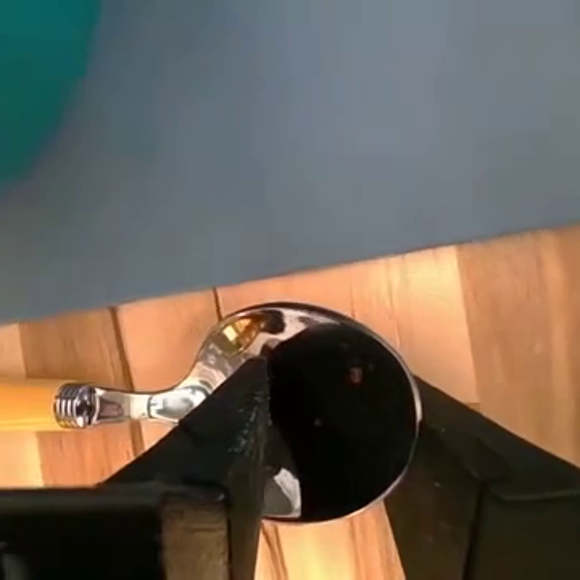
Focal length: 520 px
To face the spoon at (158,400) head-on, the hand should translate 0.040 m left and 0.017 m down.
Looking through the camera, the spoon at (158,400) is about 0.134 m away.
